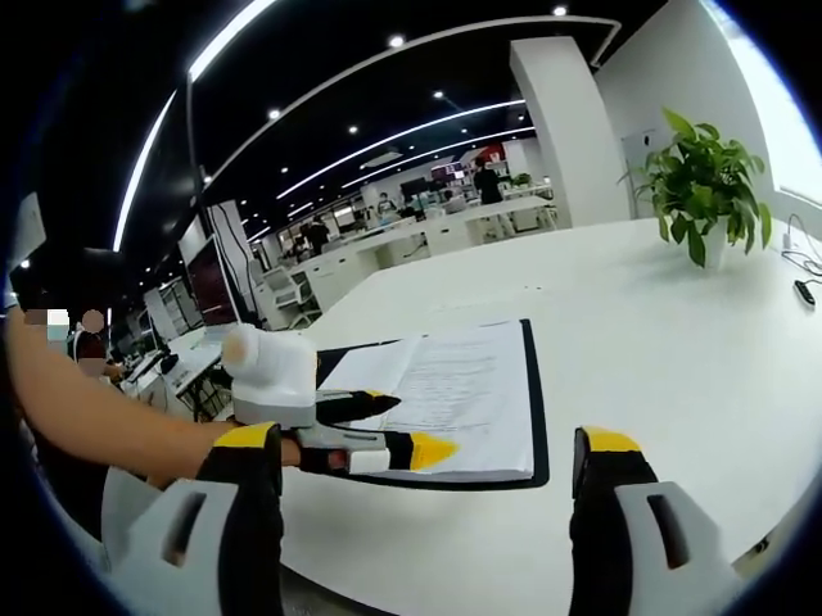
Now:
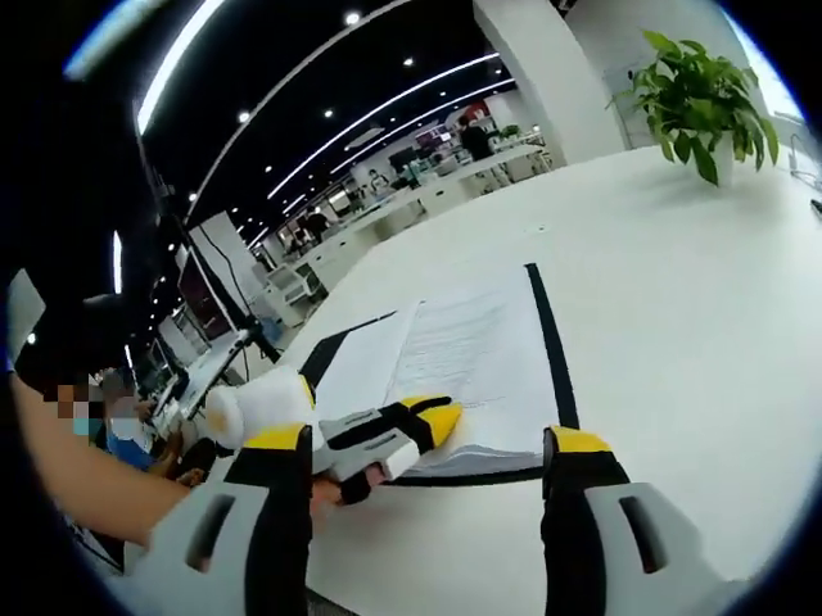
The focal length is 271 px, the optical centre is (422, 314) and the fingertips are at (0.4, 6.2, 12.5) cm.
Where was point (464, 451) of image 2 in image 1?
[451, 474]
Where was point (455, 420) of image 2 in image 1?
[443, 447]
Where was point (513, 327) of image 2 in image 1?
[502, 376]
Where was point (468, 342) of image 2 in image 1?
[459, 381]
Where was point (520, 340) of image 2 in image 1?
[507, 388]
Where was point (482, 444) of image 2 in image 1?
[468, 471]
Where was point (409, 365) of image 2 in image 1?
[405, 392]
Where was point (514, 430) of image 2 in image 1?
[496, 465]
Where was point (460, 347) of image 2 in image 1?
[452, 385]
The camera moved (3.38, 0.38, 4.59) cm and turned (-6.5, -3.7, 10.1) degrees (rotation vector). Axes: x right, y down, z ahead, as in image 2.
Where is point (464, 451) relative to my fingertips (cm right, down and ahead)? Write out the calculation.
Same point in image 1: (451, 474)
Lens distortion: too large to triangulate
Depth by eye ≈ 18.6 cm
Right of the camera ≈ 3.2 cm
Down from the camera ≈ 10.4 cm
Offset = (right, down, depth) − fingertips = (3.2, 10.4, 18.6) − (0.4, 6.2, 12.5) = (2.8, 4.2, 6.1) cm
Would closing now pinch that exact spot? no
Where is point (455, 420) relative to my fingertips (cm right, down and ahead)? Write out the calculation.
Same point in image 1: (443, 447)
Lens distortion: too large to triangulate
Depth by eye ≈ 22.1 cm
Right of the camera ≈ 2.9 cm
Down from the camera ≈ 9.1 cm
Offset = (right, down, depth) − fingertips = (2.9, 9.1, 22.1) − (0.4, 6.2, 12.5) = (2.5, 2.9, 9.6) cm
Would closing now pinch that exact spot? no
